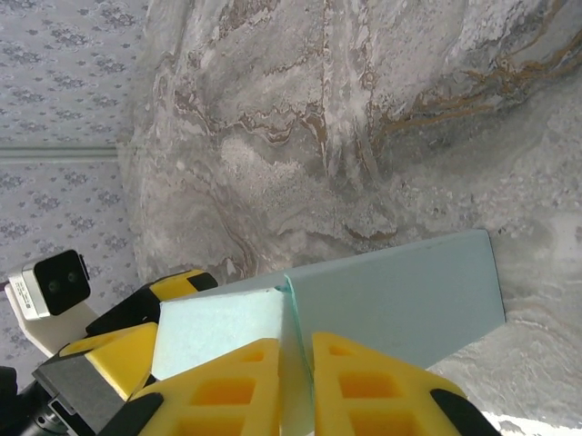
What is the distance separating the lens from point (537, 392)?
141 mm

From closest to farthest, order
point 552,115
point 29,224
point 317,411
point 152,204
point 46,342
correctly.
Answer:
point 317,411 → point 552,115 → point 46,342 → point 152,204 → point 29,224

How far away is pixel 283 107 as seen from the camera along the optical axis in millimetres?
265

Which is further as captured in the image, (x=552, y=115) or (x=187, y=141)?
(x=187, y=141)

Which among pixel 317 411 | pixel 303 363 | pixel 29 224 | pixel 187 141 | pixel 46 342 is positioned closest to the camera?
pixel 317 411

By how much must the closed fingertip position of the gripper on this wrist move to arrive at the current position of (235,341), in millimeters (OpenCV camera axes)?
(-19, 3, 17)

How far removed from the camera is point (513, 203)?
14.0 centimetres

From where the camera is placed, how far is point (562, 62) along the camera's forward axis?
12.2cm

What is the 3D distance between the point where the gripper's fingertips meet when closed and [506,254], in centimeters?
10.3

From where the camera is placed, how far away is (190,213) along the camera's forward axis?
0.465 m

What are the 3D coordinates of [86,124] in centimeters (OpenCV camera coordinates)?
(-46.1, -21.0, 79.1)

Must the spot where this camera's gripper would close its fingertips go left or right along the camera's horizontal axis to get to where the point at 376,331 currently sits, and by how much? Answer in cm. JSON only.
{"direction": "right", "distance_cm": 2.5}

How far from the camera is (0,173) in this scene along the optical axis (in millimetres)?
776

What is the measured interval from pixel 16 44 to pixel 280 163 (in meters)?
0.545

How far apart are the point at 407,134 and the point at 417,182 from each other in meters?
0.024

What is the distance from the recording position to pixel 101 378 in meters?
0.197

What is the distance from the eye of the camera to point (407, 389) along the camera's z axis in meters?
0.064

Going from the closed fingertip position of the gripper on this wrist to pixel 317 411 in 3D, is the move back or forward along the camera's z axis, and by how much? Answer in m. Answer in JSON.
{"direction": "back", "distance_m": 0.032}

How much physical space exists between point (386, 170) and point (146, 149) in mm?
538

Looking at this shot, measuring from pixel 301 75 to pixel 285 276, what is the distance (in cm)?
18.1

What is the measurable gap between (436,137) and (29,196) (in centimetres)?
90.7

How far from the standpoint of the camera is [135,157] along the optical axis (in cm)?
70.0

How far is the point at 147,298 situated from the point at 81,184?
673 millimetres

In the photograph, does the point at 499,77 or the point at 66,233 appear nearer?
the point at 499,77

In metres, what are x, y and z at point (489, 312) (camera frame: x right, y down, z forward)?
(0.080, 0.038, 0.142)

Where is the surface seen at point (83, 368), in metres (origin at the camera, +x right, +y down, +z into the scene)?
(-0.118, 0.085, 0.199)

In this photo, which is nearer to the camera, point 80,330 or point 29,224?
point 80,330
